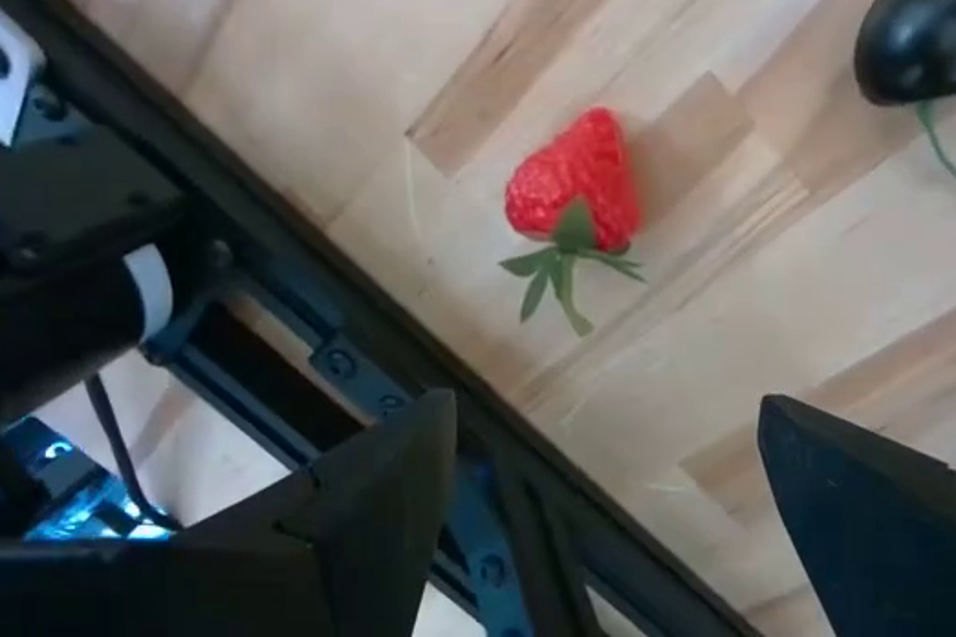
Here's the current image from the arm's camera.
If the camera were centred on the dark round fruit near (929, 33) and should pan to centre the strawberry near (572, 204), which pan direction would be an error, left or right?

Right

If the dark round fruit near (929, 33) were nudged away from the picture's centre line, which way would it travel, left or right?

Right

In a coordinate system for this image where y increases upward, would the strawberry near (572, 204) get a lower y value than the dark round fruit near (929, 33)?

Yes

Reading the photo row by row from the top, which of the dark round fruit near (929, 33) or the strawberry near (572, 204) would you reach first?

The dark round fruit

